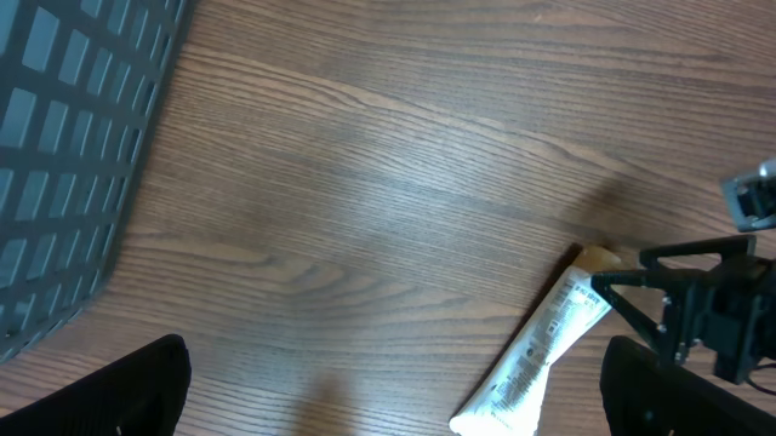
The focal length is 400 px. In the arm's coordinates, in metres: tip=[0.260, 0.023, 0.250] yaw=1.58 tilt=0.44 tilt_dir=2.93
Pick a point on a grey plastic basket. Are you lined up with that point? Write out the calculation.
Grey plastic basket: at (90, 50)
Going straight down, the gripper lands at: (357, 249)
Gap right in the image ≈ -0.143 m
Gap up in the image ≈ 0.117 m
Image right, in the arm's axes = (cos(yaw), sin(yaw)) = (cos(1.58), sin(1.58)) = (-0.009, 1.000)
Image up, in the arm's axes = (-sin(yaw), cos(yaw)) = (-1.000, -0.009)
Move = gap right × image right + gap up × image up = -0.143 × (-0.009, 1.000) + 0.117 × (-1.000, -0.009) = (-0.116, -0.144) m
Target = tip + move = (0.260, 0.023) + (-0.116, -0.144) = (0.144, -0.121) m
Length of the move = √((-0.116)² + (-0.144)²) = 0.185 m
Lined up (within 0.02 m)? 0.185 ≥ 0.02, so no
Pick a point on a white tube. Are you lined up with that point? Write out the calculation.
White tube: at (502, 409)
Going straight down, the gripper lands at: (357, 249)
Gap right in the image ≈ 0.131 m
Gap up in the image ≈ -0.142 m
Image right, in the arm's axes = (cos(yaw), sin(yaw)) = (cos(1.58), sin(1.58)) = (-0.009, 1.000)
Image up, in the arm's axes = (-sin(yaw), cos(yaw)) = (-1.000, -0.009)
Move = gap right × image right + gap up × image up = 0.131 × (-0.009, 1.000) + (-0.142) × (-1.000, -0.009) = (0.141, 0.132) m
Target = tip + move = (0.260, 0.023) + (0.141, 0.132) = (0.401, 0.155) m
Length of the move = √(0.141² + 0.132²) = 0.193 m
Lined up (within 0.02 m)? 0.193 ≥ 0.02, so no
